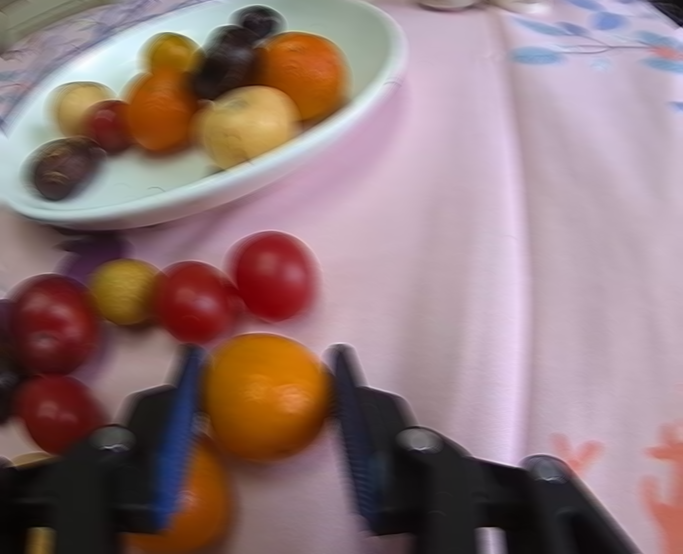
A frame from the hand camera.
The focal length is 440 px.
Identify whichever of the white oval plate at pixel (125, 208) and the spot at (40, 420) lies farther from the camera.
The white oval plate at pixel (125, 208).
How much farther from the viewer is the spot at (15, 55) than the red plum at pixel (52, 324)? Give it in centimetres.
~33.4 centimeters.
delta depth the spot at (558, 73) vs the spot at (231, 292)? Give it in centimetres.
~7.9 centimeters.
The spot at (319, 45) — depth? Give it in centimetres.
~18.7 centimeters.
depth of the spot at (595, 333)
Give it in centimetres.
~13.1 centimeters.
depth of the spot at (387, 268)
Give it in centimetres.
~16.1 centimeters.
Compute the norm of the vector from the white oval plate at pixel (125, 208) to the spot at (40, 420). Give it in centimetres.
~8.2 centimeters.
